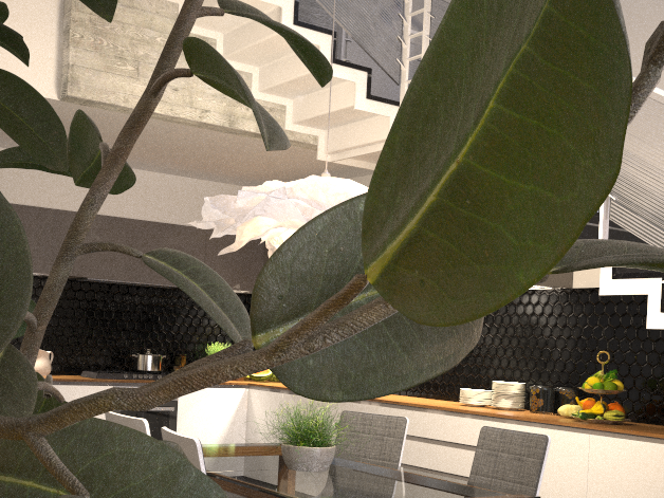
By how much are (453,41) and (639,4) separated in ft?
20.1

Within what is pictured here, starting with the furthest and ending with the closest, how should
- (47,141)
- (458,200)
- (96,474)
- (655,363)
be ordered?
(655,363) > (47,141) > (96,474) > (458,200)

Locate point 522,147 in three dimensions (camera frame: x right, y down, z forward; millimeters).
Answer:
(67, -35, 336)

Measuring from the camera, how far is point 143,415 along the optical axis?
299 inches

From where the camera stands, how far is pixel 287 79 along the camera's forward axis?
20.9ft

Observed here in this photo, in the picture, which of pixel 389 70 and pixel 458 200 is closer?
pixel 458 200

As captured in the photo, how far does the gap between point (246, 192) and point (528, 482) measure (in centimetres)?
174

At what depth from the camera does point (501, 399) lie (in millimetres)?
6221

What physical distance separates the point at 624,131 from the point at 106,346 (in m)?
8.11

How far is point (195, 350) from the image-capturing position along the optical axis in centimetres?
857

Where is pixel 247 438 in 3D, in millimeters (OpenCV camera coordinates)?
(-740, 1663, 8110)

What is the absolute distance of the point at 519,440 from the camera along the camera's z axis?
4.16 meters

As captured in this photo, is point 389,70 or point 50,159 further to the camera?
point 389,70

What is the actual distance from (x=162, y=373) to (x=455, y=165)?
7835mm

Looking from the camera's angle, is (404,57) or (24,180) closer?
(404,57)

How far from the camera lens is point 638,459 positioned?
16.1 ft

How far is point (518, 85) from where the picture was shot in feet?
1.06

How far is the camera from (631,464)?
4.95 m

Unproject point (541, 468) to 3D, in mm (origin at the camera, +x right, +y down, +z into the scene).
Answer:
(905, 946, 3990)

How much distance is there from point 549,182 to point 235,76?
0.41 metres

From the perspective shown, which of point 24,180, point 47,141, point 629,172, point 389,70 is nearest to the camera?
point 47,141

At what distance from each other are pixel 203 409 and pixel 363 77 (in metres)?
3.29

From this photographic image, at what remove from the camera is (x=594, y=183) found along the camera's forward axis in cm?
30
